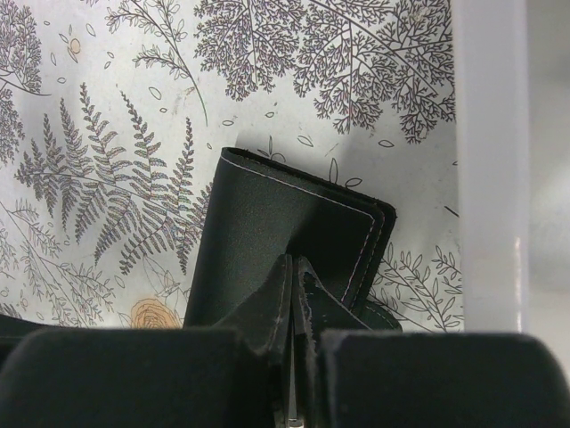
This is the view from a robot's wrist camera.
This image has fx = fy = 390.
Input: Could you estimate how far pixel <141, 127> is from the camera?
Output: It's about 195 millimetres away.
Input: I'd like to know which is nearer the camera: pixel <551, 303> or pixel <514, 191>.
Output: It's pixel <514, 191>.
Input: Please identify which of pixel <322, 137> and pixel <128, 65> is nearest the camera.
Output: That's pixel <322, 137>.
